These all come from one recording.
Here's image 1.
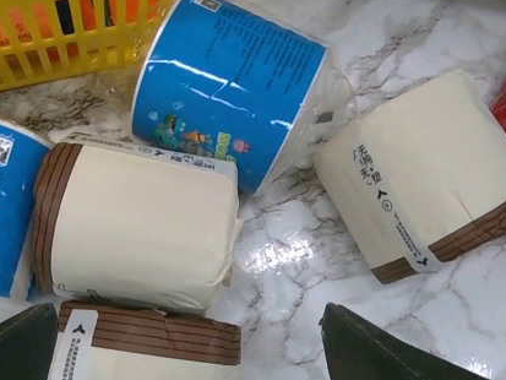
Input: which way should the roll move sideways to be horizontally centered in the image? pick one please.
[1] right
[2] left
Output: 1
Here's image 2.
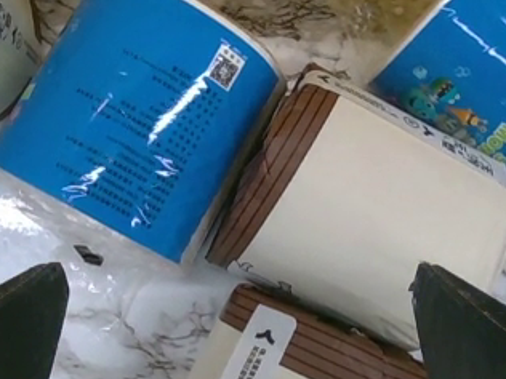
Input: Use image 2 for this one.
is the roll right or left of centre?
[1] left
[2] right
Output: 2
